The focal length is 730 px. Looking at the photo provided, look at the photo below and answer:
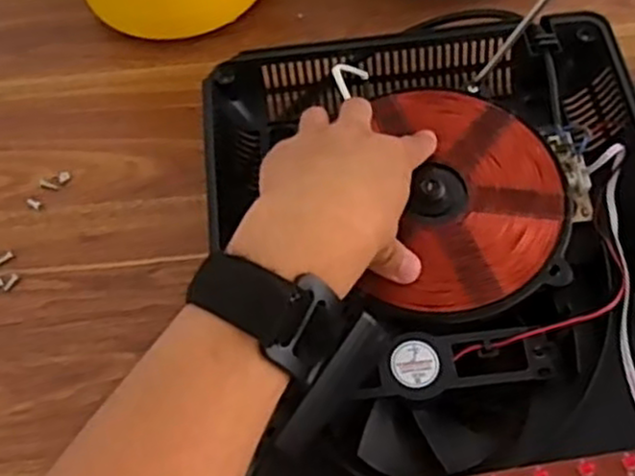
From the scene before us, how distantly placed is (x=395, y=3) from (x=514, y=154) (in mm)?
198

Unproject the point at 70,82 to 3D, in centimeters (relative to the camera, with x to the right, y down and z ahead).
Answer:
(-19.2, -12.2, 56.3)

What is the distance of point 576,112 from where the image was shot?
48.9cm

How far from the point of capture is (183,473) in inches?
9.57

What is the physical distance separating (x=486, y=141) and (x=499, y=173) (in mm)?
24

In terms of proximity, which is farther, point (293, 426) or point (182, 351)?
point (293, 426)

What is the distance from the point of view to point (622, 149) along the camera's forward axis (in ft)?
1.453

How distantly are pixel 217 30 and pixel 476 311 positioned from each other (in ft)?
1.036

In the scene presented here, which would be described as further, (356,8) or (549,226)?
(356,8)

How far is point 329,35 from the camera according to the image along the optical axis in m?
0.566

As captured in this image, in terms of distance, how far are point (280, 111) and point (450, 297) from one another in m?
0.192

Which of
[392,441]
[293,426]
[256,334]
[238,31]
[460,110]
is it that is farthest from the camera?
[238,31]

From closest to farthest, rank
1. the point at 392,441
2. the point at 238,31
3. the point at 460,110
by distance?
the point at 392,441
the point at 460,110
the point at 238,31

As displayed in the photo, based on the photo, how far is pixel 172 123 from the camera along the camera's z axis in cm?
53.8

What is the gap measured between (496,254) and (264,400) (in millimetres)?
196

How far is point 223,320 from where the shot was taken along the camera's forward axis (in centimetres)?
26.4

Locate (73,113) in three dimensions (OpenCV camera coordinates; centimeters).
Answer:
(-18.4, -9.4, 54.4)

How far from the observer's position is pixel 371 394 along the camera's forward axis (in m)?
0.387

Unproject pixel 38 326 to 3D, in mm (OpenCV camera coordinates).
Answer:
(-177, 56, 465)

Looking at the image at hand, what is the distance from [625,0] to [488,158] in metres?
0.225

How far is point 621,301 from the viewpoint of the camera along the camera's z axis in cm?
39.6

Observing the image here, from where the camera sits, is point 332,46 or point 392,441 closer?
point 392,441

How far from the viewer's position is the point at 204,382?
254 mm
